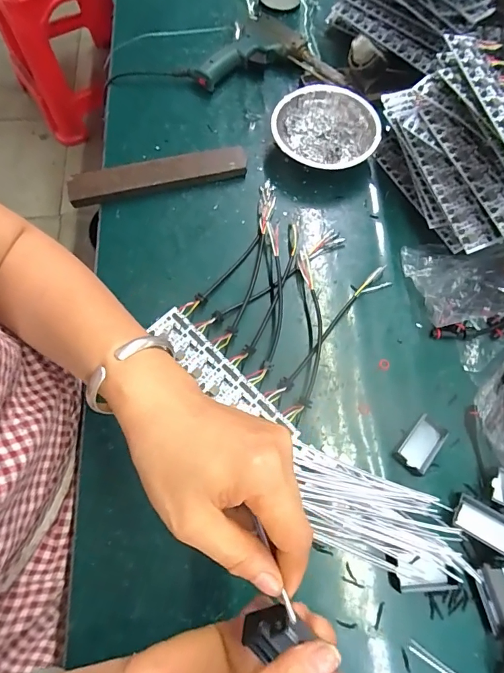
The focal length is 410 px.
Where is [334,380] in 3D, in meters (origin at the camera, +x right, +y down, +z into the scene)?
(0.084, 0.042, 0.411)

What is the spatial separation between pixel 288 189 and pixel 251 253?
99 mm

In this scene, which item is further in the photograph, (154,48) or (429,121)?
(154,48)

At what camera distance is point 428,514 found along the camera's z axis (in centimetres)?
36.8

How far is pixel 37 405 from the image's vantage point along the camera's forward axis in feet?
1.149

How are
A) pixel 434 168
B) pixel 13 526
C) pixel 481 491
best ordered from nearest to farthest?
1. pixel 13 526
2. pixel 481 491
3. pixel 434 168

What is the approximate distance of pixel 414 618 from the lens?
353 mm

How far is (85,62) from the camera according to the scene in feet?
4.746

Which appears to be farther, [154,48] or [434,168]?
[154,48]

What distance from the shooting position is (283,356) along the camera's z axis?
40.8 cm

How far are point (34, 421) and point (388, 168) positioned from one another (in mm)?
462

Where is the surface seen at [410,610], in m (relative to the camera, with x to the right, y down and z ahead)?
(0.133, 0.224, 0.354)

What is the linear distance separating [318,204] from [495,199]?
7.50 inches

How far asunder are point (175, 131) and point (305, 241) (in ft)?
0.727

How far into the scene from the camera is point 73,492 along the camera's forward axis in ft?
1.341

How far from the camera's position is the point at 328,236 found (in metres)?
0.454

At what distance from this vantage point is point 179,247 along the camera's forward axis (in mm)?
448

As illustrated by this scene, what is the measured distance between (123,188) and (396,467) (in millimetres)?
402

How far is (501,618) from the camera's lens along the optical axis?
13.65 inches

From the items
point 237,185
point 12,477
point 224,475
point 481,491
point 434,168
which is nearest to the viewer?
point 224,475

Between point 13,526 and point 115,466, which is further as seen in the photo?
point 115,466

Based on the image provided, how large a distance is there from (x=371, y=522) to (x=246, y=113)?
480 mm

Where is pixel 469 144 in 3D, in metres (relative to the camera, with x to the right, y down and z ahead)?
(0.221, -0.195, 0.383)
